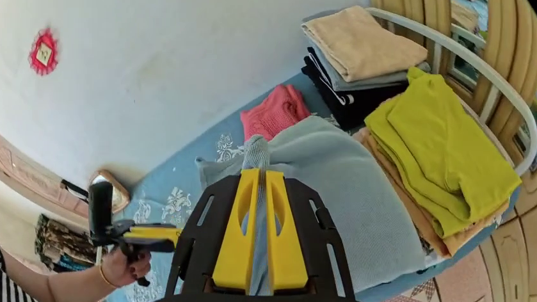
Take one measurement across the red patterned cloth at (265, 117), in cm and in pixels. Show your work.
Physical size ≈ 28.9 cm
Endpoints: (243, 131), (301, 95)
Size in the image = √((301 − 243)² + (131 − 95)²) = 68 px
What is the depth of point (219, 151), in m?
0.96
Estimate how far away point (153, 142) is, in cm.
111.1
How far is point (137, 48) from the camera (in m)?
0.63
